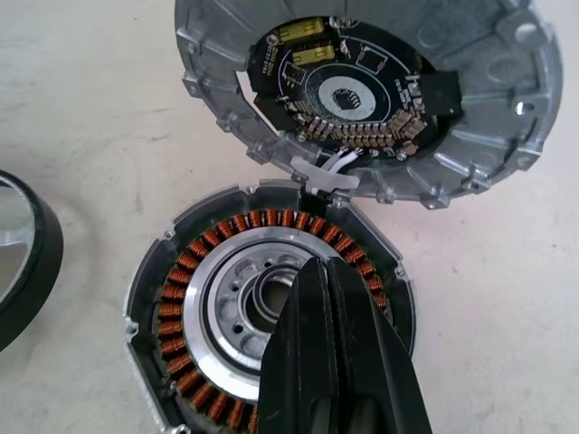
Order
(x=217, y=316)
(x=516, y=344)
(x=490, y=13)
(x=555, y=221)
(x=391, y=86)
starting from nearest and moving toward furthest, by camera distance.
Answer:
1. (x=490, y=13)
2. (x=391, y=86)
3. (x=217, y=316)
4. (x=516, y=344)
5. (x=555, y=221)

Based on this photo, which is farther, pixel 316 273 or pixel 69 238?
pixel 69 238

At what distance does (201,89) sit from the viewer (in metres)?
0.099

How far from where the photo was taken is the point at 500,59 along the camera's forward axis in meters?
0.062

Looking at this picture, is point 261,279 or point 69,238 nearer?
point 261,279

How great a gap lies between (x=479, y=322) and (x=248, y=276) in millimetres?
92

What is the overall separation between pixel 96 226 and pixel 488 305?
6.57 inches

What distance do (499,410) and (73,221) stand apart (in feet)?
0.596

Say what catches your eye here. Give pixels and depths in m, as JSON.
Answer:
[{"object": "motor housing", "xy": [267, 311], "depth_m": 0.113}]

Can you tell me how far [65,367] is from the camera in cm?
12.6

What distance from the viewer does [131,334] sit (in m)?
0.106

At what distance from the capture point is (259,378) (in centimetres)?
10.3

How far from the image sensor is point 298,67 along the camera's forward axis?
8.7 cm

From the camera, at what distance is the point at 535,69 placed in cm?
6.0

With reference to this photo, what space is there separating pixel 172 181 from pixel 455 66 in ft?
0.438

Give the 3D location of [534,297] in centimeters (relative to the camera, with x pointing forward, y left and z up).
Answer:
(14.4, -10.3, -3.3)

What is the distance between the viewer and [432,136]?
91mm

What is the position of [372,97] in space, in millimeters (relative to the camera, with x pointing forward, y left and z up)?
(87, -22, 30)
